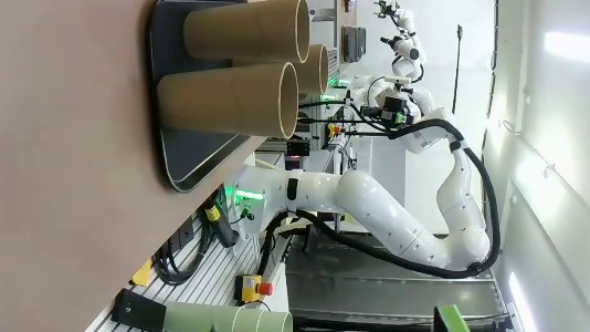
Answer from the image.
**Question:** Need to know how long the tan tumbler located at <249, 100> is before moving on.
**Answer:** 16.4cm.

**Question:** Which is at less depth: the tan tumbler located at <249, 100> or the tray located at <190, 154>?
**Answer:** The tan tumbler.

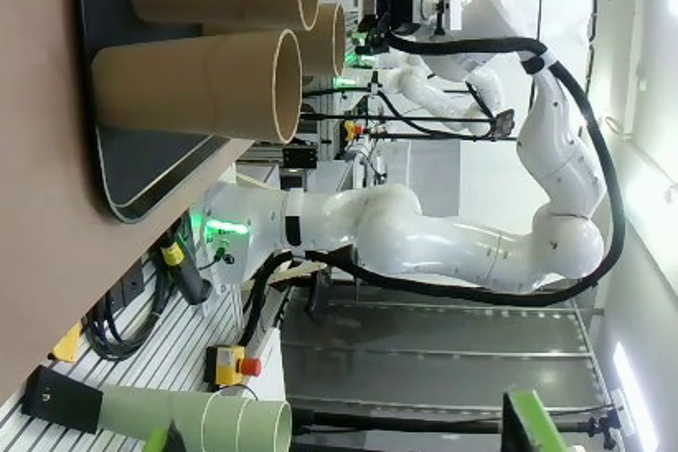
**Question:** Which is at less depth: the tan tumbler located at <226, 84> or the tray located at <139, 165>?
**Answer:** The tan tumbler.

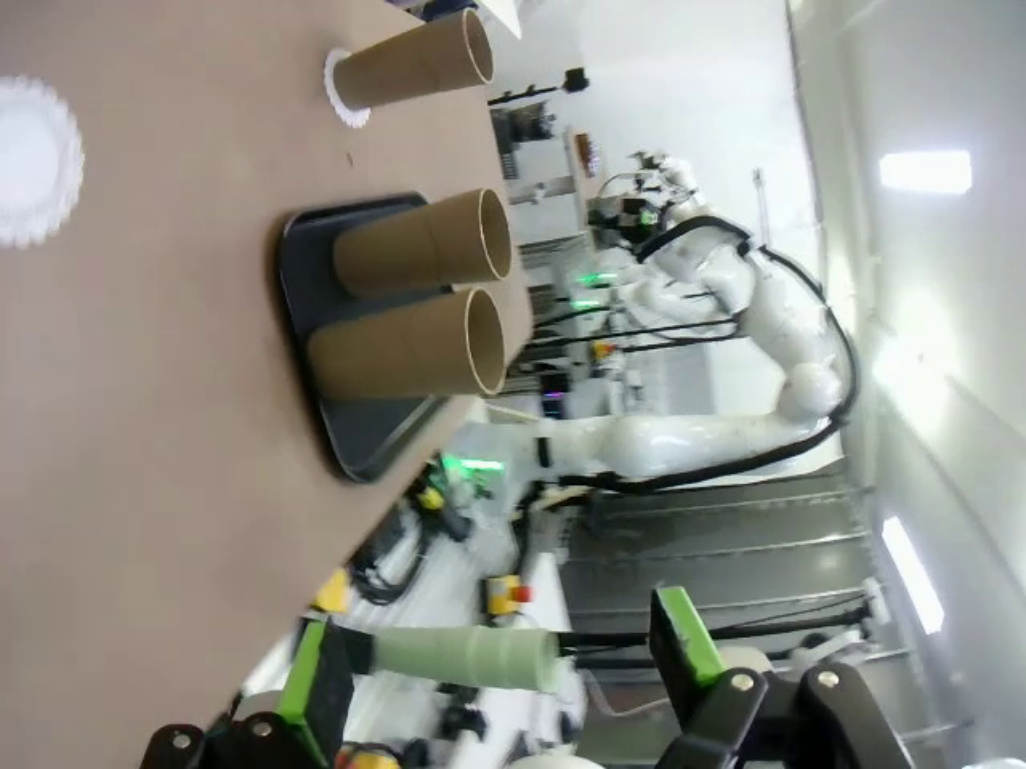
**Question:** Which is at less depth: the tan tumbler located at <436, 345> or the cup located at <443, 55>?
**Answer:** The tan tumbler.

